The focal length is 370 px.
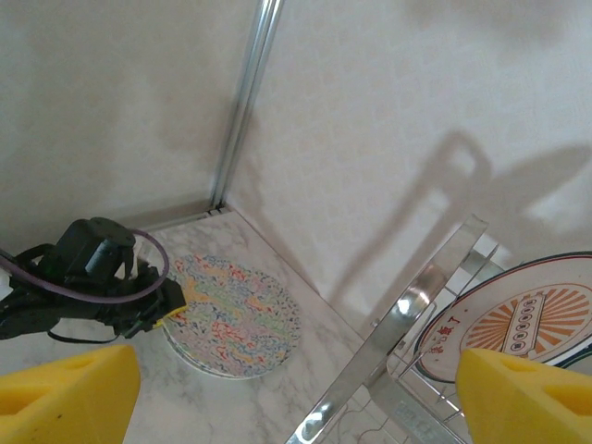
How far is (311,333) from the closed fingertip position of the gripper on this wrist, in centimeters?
64.5

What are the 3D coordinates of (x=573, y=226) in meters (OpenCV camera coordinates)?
(0.346, 0.001, 0.450)

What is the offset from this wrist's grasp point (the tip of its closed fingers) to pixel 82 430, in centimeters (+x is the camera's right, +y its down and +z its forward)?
(-4.3, 0.5, -2.2)

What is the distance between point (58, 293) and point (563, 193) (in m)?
0.60

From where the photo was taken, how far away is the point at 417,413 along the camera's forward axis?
0.23m

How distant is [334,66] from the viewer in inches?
25.01

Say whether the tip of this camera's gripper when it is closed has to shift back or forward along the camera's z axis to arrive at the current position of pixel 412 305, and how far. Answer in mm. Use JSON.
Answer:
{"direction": "forward", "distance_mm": 174}

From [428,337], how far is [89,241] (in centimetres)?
36.9

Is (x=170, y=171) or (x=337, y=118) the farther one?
(x=170, y=171)

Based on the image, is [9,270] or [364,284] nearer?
[9,270]

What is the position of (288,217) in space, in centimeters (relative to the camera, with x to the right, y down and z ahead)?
(-1.7, -1.6, 81.5)

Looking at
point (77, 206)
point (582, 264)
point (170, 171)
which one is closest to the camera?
point (582, 264)

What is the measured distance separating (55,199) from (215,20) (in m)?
0.44

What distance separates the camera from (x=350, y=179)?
0.67m

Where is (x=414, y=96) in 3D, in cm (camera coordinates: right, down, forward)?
(18.0, -19.4, 54.8)

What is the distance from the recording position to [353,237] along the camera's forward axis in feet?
2.29

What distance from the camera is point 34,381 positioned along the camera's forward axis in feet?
0.23

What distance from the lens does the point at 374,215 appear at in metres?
0.65

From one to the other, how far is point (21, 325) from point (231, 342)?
32.1cm

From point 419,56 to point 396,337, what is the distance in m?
0.43

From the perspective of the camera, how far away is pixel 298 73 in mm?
696

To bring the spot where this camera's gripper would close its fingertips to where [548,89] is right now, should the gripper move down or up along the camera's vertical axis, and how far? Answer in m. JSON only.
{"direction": "up", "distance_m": 0.199}

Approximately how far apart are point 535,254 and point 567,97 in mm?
200

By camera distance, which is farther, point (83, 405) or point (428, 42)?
point (428, 42)

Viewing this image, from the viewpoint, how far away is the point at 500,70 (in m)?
0.46

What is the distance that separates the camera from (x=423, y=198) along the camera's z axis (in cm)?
57.9

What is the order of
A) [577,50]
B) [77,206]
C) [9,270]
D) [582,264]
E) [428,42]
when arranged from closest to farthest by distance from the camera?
[582,264], [9,270], [577,50], [428,42], [77,206]
